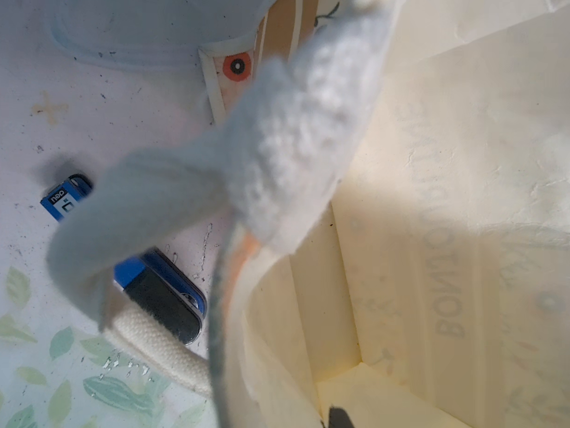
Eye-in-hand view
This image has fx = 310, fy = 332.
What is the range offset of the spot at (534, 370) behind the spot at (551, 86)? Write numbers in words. four centimetres
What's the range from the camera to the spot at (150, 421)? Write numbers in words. twenty-nine centimetres
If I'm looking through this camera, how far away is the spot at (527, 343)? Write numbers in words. twenty-one centimetres
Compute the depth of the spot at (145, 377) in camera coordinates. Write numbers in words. twenty-nine centimetres
